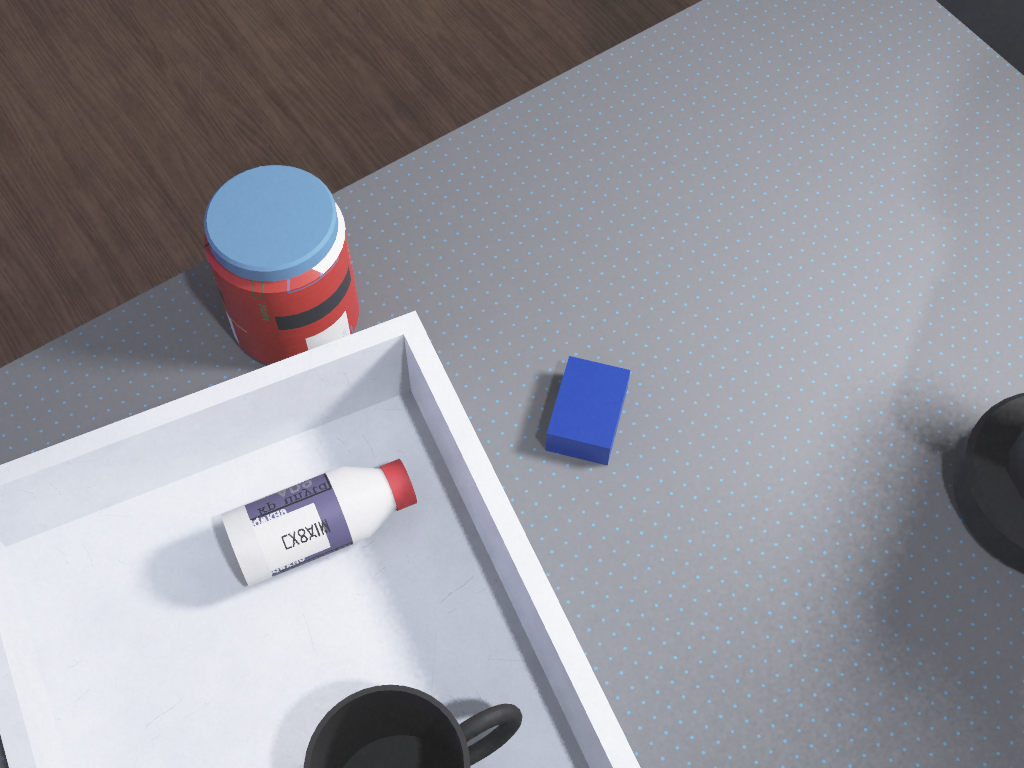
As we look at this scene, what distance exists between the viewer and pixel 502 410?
87.2 cm

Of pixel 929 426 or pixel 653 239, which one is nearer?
pixel 929 426

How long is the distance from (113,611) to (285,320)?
0.21 m

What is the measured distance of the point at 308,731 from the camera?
0.76m

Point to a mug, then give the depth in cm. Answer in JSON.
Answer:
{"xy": [405, 732], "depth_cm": 75.3}

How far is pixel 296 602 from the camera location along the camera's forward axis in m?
0.80

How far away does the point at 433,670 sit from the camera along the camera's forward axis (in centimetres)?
78.2

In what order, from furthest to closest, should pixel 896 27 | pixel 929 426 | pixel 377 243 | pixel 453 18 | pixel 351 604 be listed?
pixel 453 18 > pixel 896 27 > pixel 377 243 > pixel 929 426 > pixel 351 604

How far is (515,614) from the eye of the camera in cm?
79.9

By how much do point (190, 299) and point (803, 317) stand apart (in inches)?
16.83

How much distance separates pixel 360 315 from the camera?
0.91m

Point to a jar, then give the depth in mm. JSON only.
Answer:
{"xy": [281, 262], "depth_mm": 789}

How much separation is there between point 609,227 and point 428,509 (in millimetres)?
256

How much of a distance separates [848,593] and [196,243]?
1.46m

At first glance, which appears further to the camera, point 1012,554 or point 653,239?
point 653,239

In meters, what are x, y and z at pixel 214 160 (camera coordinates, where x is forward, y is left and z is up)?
(2.120, 0.482, 0.362)

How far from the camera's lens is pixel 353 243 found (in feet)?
3.08

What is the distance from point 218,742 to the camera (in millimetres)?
760

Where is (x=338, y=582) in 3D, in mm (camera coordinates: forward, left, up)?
(809, 107, -123)
